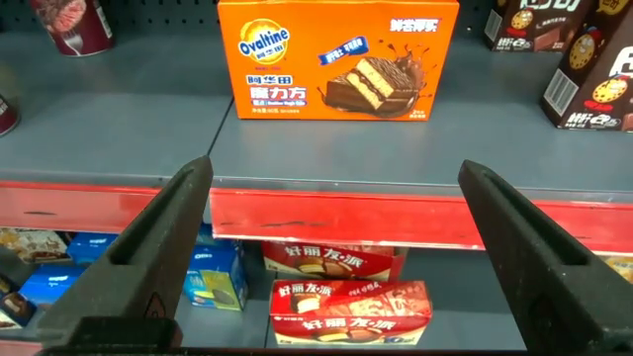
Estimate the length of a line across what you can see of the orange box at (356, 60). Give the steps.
True size ≈ 17.2 cm
Endpoints: (227, 60), (444, 60)
Size in pixels = 444 - 227 = 217 px
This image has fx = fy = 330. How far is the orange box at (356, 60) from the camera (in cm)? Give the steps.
Distance from the camera = focal length * true size / size in pixels = 330 * 17.2 / 217 = 26.2 cm
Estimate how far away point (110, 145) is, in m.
0.281
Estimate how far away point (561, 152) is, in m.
0.259
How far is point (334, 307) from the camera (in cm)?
47.6
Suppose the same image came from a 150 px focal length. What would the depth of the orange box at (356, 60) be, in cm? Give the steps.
Distance from the camera = focal length * true size / size in pixels = 150 * 17.2 / 217 = 11.9 cm
